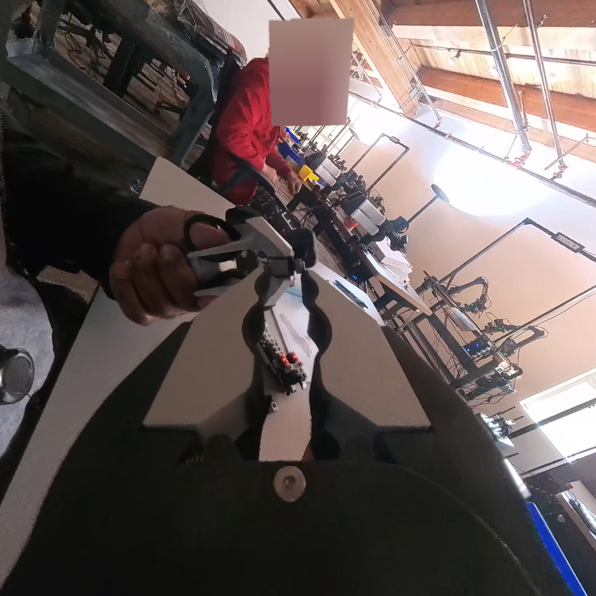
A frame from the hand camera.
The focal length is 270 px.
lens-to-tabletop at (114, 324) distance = 24.9 centimetres
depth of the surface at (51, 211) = 24.8 centimetres
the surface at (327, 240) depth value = 440.0 centimetres
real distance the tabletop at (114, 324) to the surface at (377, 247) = 171.6 centimetres
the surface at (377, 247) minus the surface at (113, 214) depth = 153.2 centimetres
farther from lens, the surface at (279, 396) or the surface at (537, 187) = the surface at (537, 187)
